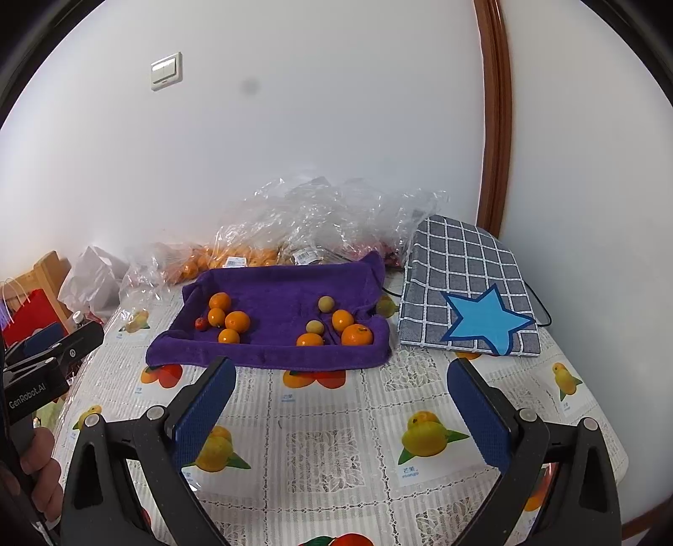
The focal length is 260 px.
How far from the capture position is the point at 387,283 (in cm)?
49.4

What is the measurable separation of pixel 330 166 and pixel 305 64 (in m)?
0.265

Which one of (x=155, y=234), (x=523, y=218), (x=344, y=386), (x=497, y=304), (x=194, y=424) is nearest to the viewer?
(x=194, y=424)

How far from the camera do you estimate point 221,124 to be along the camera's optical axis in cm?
46.5

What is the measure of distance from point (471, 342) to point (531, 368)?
11.4cm

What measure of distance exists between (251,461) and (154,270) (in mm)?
453

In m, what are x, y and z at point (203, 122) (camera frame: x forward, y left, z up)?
(0.453, 0.323, 0.380)

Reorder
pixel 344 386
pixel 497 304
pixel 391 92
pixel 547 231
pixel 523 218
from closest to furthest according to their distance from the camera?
pixel 344 386 → pixel 497 304 → pixel 547 231 → pixel 391 92 → pixel 523 218

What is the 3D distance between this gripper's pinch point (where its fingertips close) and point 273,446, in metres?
0.200

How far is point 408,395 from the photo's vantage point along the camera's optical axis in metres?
0.296

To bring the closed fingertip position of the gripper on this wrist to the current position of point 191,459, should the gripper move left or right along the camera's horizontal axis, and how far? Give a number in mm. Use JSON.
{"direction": "left", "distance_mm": 50}

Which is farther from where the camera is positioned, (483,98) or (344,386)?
(483,98)

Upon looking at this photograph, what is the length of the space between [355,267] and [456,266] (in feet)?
0.633

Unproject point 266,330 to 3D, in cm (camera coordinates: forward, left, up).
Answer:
(39.4, 11.8, -7.2)

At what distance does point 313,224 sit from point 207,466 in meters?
0.478

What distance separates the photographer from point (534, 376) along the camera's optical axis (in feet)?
0.933

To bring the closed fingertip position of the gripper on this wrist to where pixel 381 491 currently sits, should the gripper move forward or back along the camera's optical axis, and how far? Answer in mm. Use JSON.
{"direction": "forward", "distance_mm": 67}

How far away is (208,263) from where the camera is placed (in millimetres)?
549

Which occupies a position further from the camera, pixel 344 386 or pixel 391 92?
pixel 391 92

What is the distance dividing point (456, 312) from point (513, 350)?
114 millimetres

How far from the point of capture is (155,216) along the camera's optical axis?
0.552m

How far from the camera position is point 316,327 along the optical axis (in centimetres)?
37.3

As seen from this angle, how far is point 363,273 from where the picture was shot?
1.559 ft

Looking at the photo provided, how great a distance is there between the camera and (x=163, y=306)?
0.453 meters

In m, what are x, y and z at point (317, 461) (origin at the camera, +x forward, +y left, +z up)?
(0.228, 0.025, -0.187)

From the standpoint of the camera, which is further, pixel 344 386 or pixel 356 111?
pixel 356 111

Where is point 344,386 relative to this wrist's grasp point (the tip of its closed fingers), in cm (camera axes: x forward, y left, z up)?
(18.3, -0.2, -9.2)
